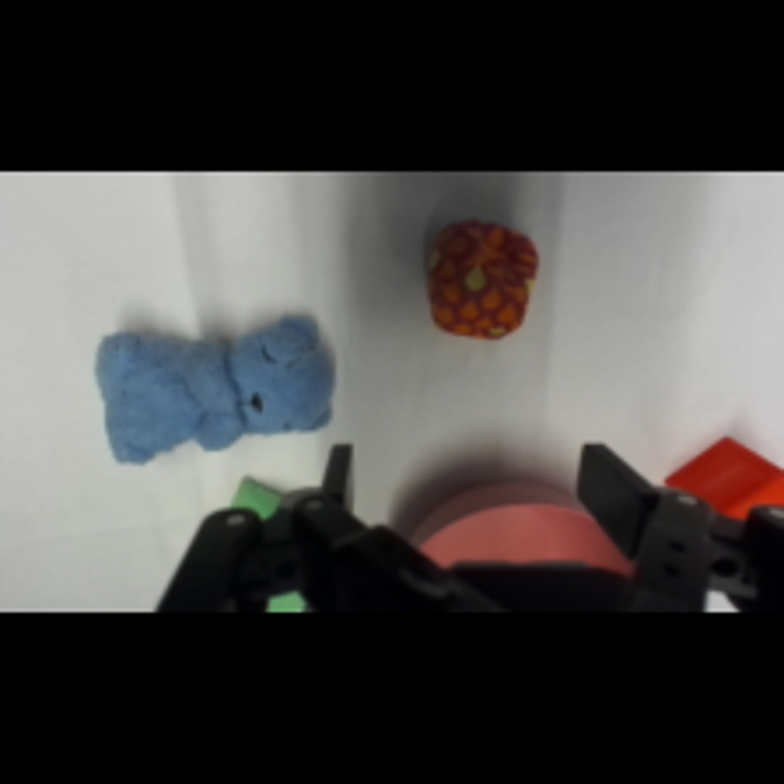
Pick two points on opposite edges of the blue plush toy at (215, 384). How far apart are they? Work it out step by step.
True span ≈ 13.8 cm
Endpoints: (106, 403), (331, 365)
Apparent span = sqrt((331 - 106)^2 + (403 - 365)^2) = 228 px
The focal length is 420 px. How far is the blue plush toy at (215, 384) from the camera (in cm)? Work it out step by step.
Depth = focal length * true span / apparent span = 420 * 13.8 / 228 = 25.4 cm
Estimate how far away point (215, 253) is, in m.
0.28
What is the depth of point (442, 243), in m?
0.24
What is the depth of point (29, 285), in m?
0.28
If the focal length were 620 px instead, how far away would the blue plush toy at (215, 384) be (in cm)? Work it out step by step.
Depth = focal length * true span / apparent span = 620 * 13.8 / 228 = 37.5 cm
